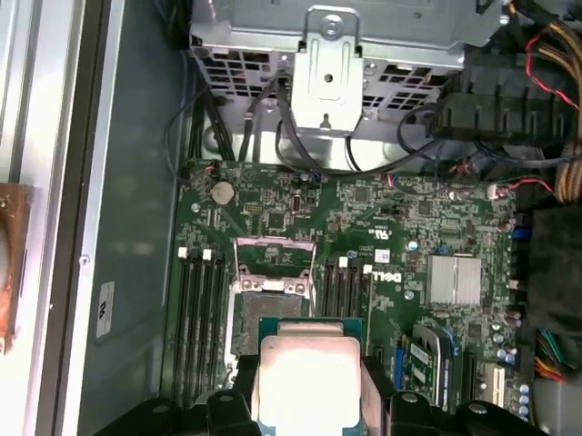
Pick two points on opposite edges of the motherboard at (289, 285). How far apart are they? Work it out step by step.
True size ≈ 30.0 cm
Edges: (170, 282), (508, 293)
Apparent size = √((508 − 170)² + (293 − 282)²) = 338 px
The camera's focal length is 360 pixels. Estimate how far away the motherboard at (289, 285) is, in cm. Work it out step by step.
Distance = focal length × true size ÷ apparent size = 360 × 30.0 ÷ 338 = 32.0 cm
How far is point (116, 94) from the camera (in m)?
0.179
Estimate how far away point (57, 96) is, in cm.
34.6
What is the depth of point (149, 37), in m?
0.228
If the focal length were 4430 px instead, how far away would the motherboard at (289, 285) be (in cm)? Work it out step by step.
Distance = focal length × true size ÷ apparent size = 4430 × 30.0 ÷ 338 = 393.2 cm
